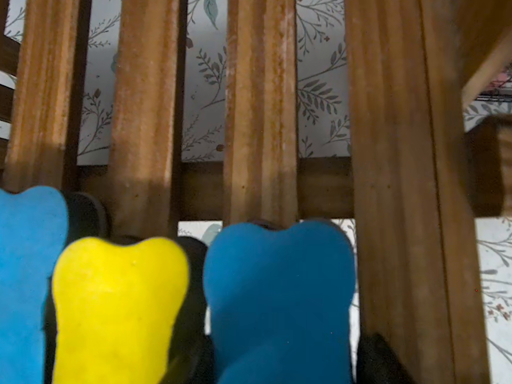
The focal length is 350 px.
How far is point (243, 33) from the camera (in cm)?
12.3
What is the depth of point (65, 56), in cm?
13.3
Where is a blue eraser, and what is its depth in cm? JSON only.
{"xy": [283, 279], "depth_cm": 8.7}
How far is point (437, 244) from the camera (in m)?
0.10
